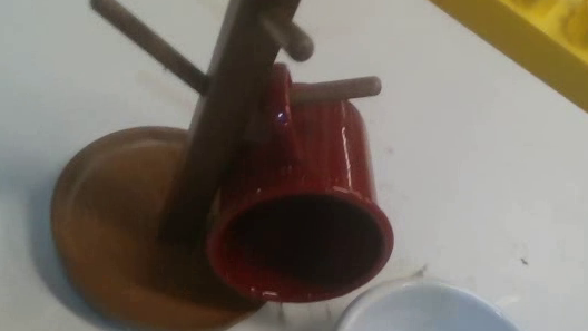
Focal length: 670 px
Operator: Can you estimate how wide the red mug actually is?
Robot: 0.092 meters
